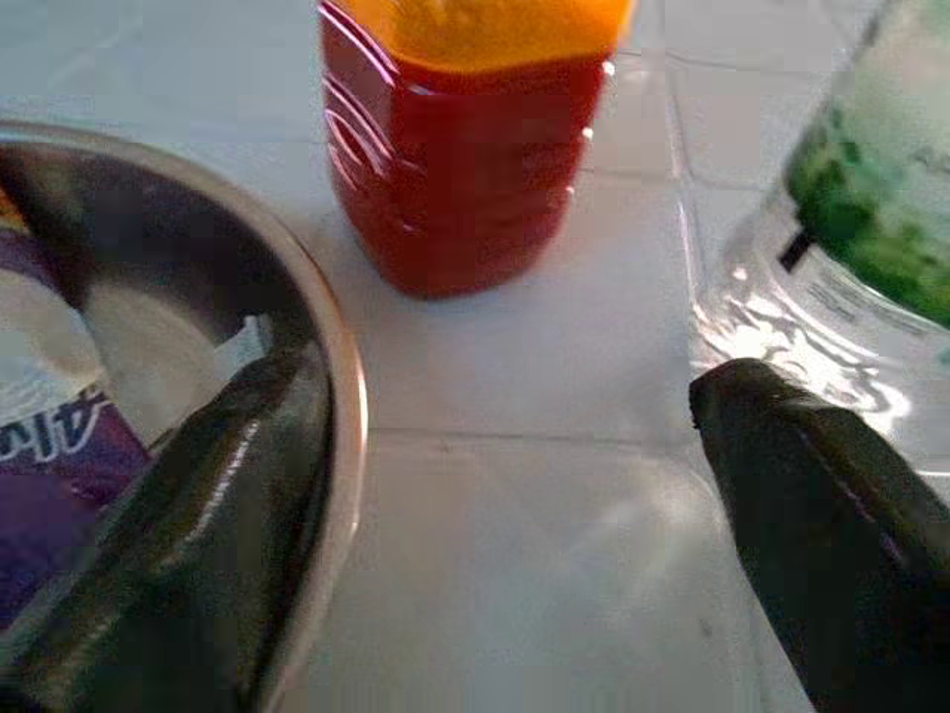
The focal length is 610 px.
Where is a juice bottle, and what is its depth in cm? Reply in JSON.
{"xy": [463, 100], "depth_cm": 12.4}
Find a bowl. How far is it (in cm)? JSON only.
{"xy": [183, 229], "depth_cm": 12.9}
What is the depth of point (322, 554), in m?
0.081
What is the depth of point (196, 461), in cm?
6.4
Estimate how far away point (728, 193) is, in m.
0.218
